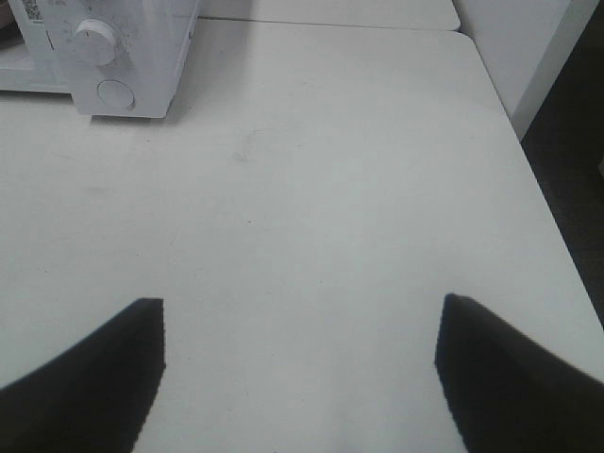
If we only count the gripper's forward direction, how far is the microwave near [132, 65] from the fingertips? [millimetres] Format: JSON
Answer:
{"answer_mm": 382}
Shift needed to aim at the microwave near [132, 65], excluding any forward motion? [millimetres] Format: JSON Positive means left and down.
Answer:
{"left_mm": 156, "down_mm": -37}
